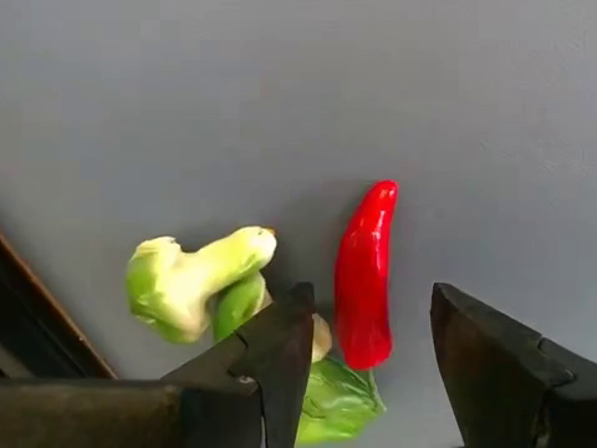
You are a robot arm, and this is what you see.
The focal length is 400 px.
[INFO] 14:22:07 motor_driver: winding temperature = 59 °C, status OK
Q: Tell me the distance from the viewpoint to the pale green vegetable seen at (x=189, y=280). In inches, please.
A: 4.3 in.
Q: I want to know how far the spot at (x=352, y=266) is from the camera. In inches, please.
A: 4.3 in.
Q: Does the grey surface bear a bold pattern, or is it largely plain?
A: Largely plain
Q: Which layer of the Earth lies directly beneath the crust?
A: The mantle
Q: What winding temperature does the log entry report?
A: The log entry reports a winding temperature of 59 °C.
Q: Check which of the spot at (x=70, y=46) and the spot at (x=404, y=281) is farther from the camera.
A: The spot at (x=404, y=281).
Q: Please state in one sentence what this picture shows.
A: The picture shows a shiny red chilli pepper and several green vegetable-like items on a grey surface, with dark gripper jaws in the foreground.
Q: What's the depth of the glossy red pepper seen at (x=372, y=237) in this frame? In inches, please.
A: 4.2 in.
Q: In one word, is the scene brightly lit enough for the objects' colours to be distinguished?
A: Yes
